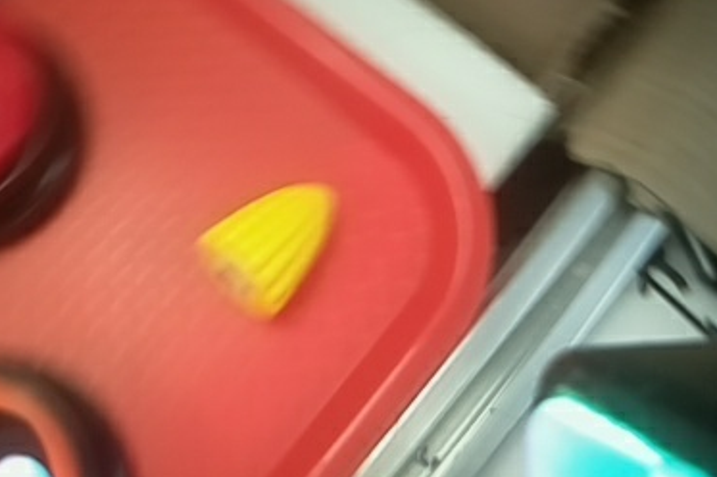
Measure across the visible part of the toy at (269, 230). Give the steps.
Actual size ≈ 2.8 cm
Endpoints: (245, 206), (310, 271)
Size in the image = √((310 - 245)² + (271 - 206)²) = 92 px
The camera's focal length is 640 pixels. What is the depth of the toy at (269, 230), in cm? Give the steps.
Distance from the camera = focal length · actual size / size in the image = 640 · 2.8 / 92 = 19.5 cm
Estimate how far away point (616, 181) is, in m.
0.206
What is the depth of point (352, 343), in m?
0.206
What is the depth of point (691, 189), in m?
0.203
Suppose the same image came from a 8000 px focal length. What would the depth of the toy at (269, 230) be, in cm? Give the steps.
Distance from the camera = focal length · actual size / size in the image = 8000 · 2.8 / 92 = 243.5 cm
